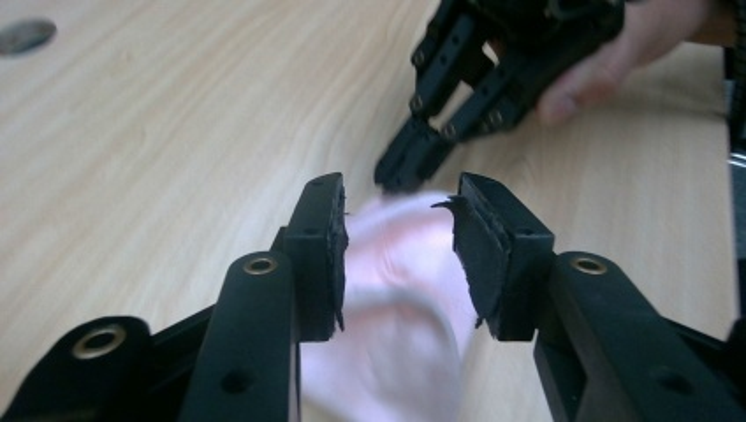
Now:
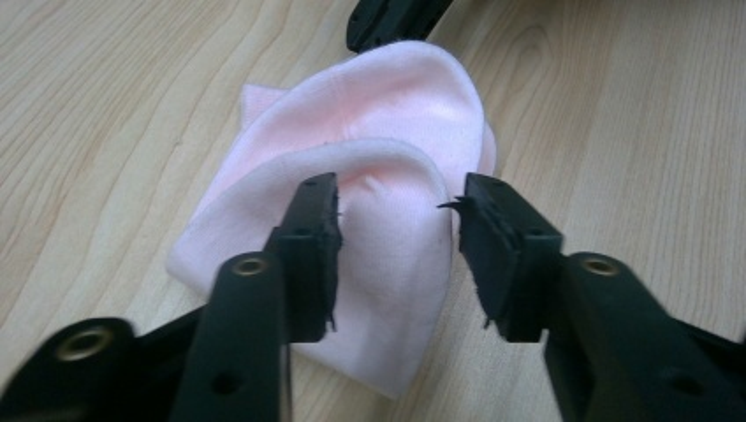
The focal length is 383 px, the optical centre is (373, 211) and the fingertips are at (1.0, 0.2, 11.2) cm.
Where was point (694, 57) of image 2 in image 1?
[646, 178]
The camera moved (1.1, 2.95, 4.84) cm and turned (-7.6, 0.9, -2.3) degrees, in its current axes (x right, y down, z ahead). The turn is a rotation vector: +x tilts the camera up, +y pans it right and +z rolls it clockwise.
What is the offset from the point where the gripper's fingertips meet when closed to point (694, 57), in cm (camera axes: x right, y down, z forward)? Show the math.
Match in image 1: (646, 178)
Lens distortion: small
Corrected for the turn = (646, 178) rotated by (7.6, -0.9, 2.3) degrees = (644, 138)
Parallax in y = 138 − 57 = 81 px
Pixels from centre = 138 − 211 = -73 px
Depth = (focal length × move down − pixels from centre × move ahead) ÷ parallax = (383 × 2.95 − (-73) × 4.84) ÷ 81 = (1129.85 − (-353.32)) ÷ 81 = 1483.17 ÷ 81 = 18.3 cm
Right of the camera ≈ 15.5 cm
Down from the camera ≈ -7.5 cm
From the fingertips = (right, down, depth) − fingertips = (15.5, -7.5, 18.3) − (1.0, 0.2, 11.2) = (14.5, -7.7, 7.1) cm
Between the fingers? no
